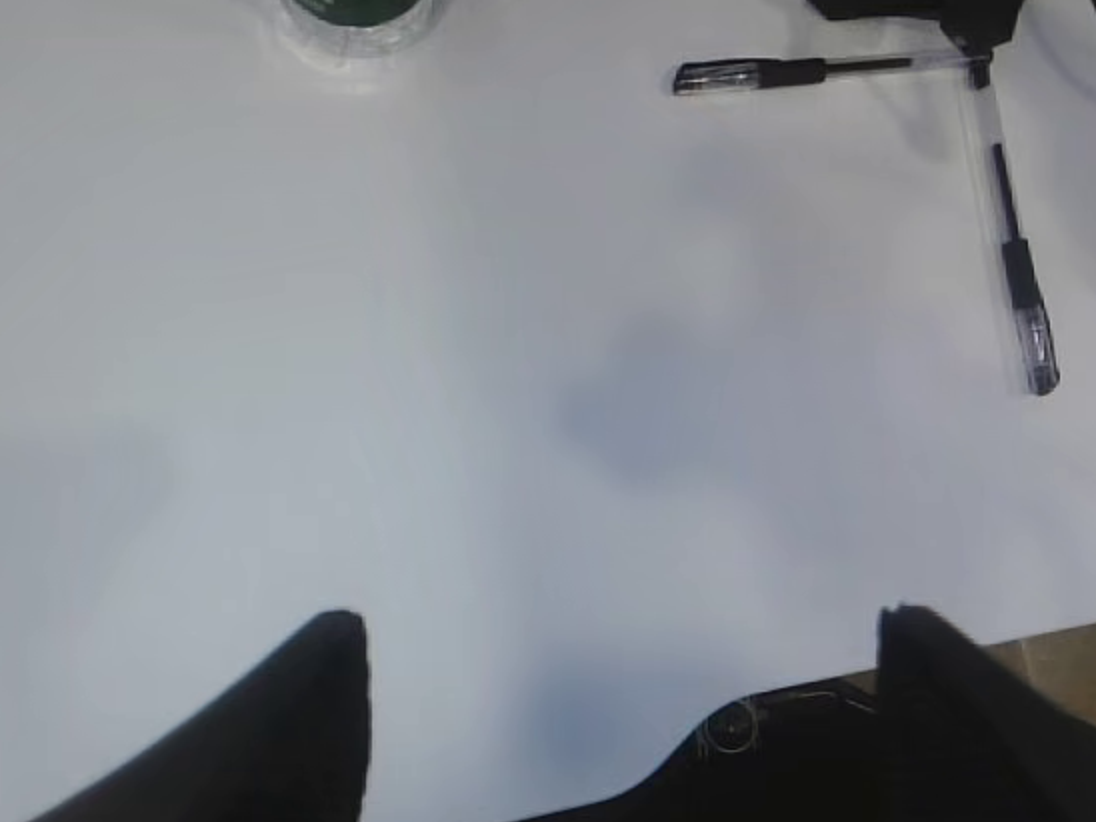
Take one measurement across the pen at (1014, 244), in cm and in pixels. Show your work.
Physical span ≈ 15.2 cm
Endpoints: (976, 62), (1046, 392)
Span in the image = sqrt((1046 - 976)^2 + (392 - 62)^2) = 337 px
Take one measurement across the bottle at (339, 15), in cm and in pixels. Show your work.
Physical span ≈ 5.1 cm
Endpoints: (291, 15), (429, 15)
Span in the image = 429 - 291 = 138 px
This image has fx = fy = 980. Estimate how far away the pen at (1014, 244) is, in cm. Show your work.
Depth = focal length * physical span / span in the image = 980 * 15.2 / 337 = 44.2 cm
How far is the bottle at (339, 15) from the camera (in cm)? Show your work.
Depth = focal length * physical span / span in the image = 980 * 5.1 / 138 = 36.2 cm
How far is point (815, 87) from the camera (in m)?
0.427
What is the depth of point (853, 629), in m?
0.385
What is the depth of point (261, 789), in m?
0.087
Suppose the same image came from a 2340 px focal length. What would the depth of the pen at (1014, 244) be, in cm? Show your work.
Depth = focal length * physical span / span in the image = 2340 * 15.2 / 337 = 105.5 cm
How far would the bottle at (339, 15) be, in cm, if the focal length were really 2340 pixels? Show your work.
Depth = focal length * physical span / span in the image = 2340 * 5.1 / 138 = 86.5 cm
